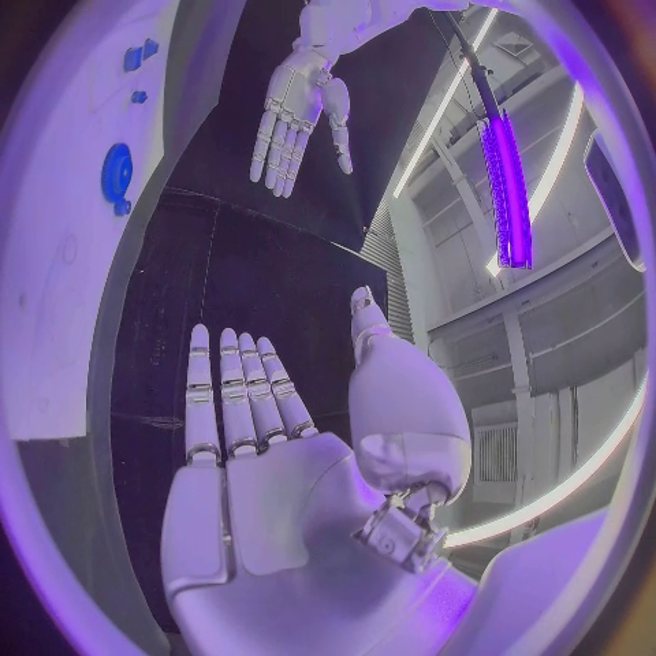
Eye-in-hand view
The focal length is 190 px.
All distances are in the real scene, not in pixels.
pixel (185,254) ↔ pixel (171,334) distance: 28.4 centimetres
real distance pixel (197,282) to pixel (253,243): 30.3 centimetres
pixel (304,287) to pixel (207,207) straight line: 60.0 centimetres
